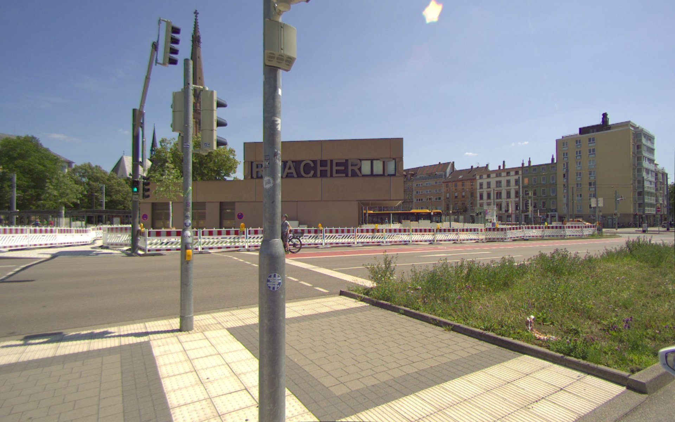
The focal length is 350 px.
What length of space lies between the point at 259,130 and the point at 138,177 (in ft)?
52.8

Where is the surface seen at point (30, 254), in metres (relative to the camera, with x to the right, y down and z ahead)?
(-11.91, 1.52, 13.31)

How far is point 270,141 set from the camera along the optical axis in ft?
6.72

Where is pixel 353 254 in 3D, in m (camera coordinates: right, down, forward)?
(0.56, 1.57, 13.92)

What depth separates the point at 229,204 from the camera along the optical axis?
28570 mm

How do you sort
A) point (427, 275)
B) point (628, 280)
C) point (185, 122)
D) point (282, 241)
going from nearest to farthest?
1. point (185, 122)
2. point (427, 275)
3. point (628, 280)
4. point (282, 241)

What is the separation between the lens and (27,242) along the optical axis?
17170 mm

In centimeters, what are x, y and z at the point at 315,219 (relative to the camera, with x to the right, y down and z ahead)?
(-193, 50, 2753)

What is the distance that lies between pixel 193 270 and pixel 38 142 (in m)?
96.9

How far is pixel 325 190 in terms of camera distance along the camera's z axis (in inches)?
1082

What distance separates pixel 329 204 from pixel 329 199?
0.34 metres

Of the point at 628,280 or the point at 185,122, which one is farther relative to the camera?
the point at 628,280

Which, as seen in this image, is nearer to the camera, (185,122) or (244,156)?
(185,122)

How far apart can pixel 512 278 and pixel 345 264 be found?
5056 mm

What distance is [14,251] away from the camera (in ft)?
46.0

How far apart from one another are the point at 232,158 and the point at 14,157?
1851 inches

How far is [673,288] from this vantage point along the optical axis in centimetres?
644

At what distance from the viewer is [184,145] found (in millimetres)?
4614

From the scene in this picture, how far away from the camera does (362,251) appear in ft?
48.8

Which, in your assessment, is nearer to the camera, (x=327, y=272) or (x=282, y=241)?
(x=327, y=272)

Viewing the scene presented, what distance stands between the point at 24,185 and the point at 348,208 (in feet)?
275

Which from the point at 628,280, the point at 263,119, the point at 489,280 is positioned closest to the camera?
the point at 263,119

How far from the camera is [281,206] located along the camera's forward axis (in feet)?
91.3
